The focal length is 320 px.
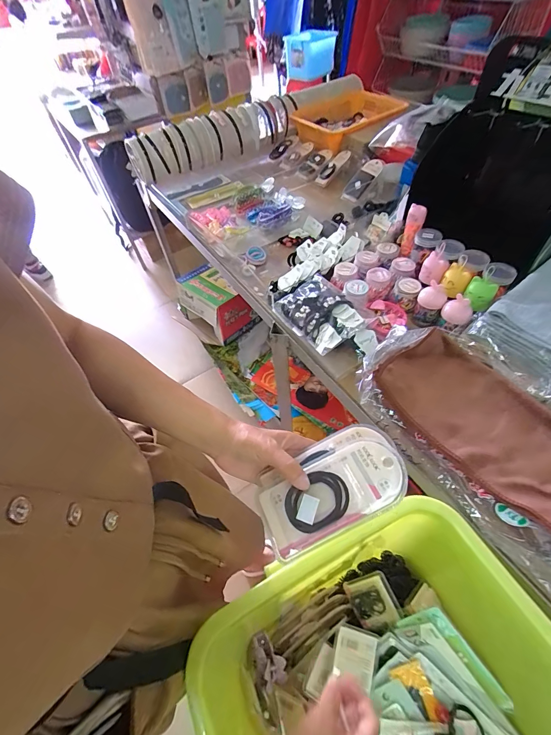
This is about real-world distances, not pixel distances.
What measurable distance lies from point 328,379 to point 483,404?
25.9cm

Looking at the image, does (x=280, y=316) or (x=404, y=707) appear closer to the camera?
(x=404, y=707)

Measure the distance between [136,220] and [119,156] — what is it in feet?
1.03

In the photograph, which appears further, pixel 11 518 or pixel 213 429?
pixel 213 429

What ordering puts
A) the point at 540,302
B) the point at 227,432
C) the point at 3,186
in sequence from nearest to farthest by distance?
the point at 3,186 < the point at 227,432 < the point at 540,302

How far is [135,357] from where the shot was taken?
370mm

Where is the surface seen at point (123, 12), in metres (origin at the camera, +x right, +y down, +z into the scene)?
(-0.660, -1.544, 1.410)

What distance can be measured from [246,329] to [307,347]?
82.3cm

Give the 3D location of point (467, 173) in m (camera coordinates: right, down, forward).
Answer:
(0.454, -0.456, 0.764)

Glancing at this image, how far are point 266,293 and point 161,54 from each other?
1528 mm

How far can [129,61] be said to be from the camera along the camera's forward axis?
5.088 feet

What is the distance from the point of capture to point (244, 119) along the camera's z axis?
46.71 inches

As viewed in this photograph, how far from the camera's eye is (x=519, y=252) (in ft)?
2.78

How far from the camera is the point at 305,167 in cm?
116.3

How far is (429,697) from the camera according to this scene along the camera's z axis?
0.47 meters

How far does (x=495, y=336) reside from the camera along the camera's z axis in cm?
56.5

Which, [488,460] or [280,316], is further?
[280,316]

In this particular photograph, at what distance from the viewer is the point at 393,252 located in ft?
2.57

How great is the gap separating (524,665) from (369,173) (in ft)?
3.88

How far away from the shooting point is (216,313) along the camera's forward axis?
4.147 feet

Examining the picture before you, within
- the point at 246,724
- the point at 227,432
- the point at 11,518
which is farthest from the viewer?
the point at 246,724

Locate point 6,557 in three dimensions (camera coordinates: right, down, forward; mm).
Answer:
(-127, 89, 152)

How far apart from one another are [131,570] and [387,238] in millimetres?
830
